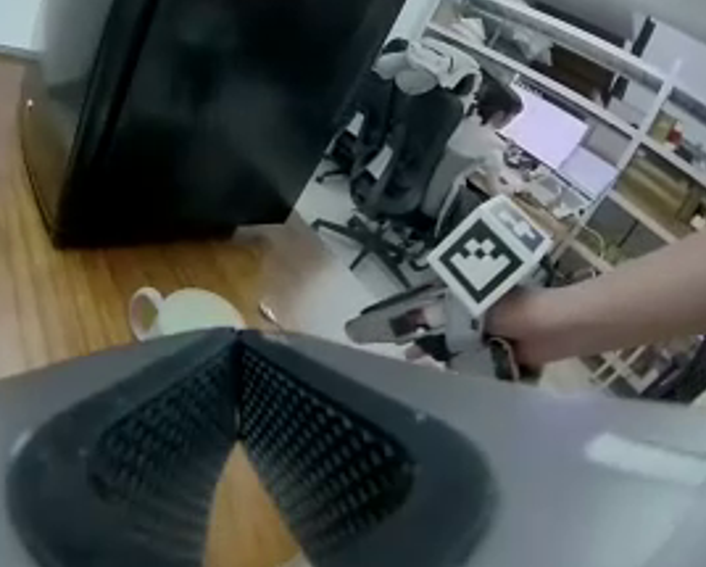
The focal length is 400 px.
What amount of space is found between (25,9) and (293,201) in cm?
101.6

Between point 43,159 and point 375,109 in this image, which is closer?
point 43,159

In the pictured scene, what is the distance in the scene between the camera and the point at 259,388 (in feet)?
0.366

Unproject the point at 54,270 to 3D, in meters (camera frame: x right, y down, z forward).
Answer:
(-0.319, 0.006, 0.363)

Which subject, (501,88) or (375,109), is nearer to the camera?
(501,88)

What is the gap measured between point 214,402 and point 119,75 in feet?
1.043

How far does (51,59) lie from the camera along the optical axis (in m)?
0.331

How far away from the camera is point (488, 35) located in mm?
3356

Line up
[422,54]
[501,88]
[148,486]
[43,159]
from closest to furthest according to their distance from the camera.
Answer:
[148,486]
[43,159]
[422,54]
[501,88]

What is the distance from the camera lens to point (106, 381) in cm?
7.8

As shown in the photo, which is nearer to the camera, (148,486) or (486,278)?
(148,486)

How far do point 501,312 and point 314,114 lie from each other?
33.6 centimetres

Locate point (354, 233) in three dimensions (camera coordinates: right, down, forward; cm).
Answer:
(1.2, -27.7, 230.8)

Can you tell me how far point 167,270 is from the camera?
0.475 m

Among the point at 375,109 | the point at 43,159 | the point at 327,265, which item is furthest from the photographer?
the point at 375,109

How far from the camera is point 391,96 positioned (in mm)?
1906

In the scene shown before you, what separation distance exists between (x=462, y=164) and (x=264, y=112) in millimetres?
1501

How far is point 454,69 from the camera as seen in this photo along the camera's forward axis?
4.951ft

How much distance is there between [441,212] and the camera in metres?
1.844

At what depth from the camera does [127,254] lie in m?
0.449

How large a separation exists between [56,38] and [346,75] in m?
0.387

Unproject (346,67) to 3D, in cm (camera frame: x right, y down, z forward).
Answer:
(0.4, -27.7, 47.7)

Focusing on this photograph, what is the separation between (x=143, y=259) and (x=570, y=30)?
3.874m
